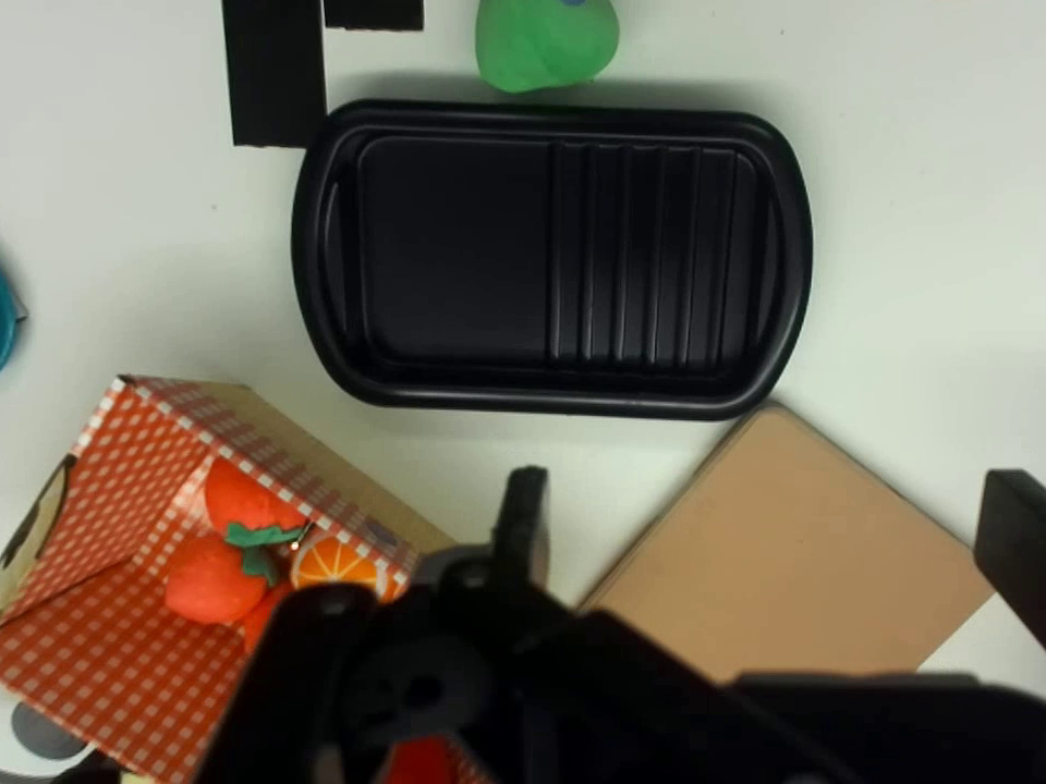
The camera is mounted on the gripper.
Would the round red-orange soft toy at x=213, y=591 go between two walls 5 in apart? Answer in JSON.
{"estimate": true}
